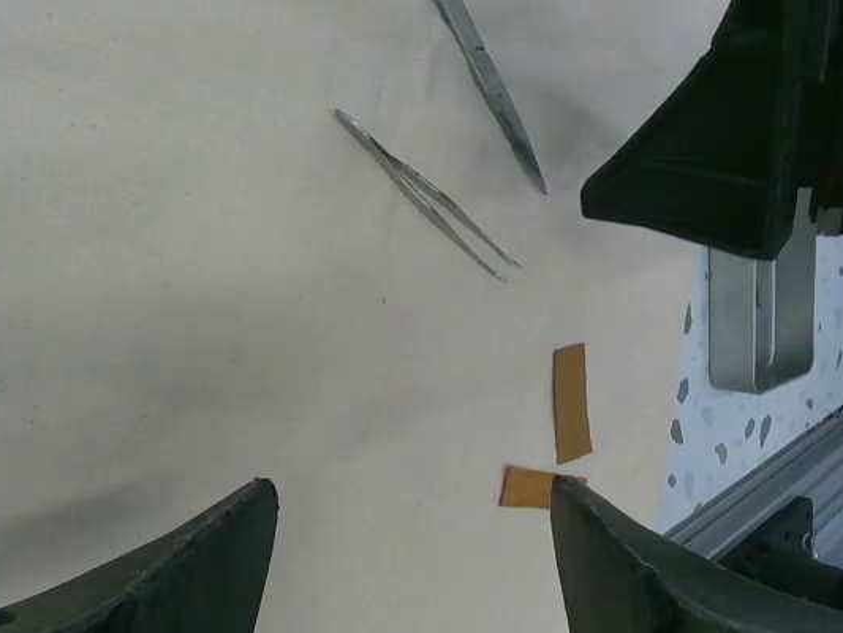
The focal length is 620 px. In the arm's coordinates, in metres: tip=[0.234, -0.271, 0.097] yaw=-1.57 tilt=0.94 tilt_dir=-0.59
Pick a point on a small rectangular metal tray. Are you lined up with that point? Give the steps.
Small rectangular metal tray: at (774, 356)
Spot straight below the gripper: (276, 434)
Error right in the image ≈ 0.378 m
Error up in the image ≈ 0.015 m
Image right, in the arm's axes = (cos(yaw), sin(yaw)) = (cos(-1.57), sin(-1.57)) = (0.001, -1.000)
Image up, in the arm's axes = (-sin(yaw), cos(yaw)) = (1.000, 0.001)
Move = error right · image right + error up · image up = 0.378 · (0.001, -1.000) + 0.015 · (1.000, 0.001) = (0.015, -0.378) m
Goal = tip + move = (0.234, -0.271) + (0.015, -0.378) = (0.249, -0.649) m
Length of the move = √(0.015² + (-0.378)²) = 0.378 m
Lined up (within 0.02 m)? 0.378 ≥ 0.02, so no
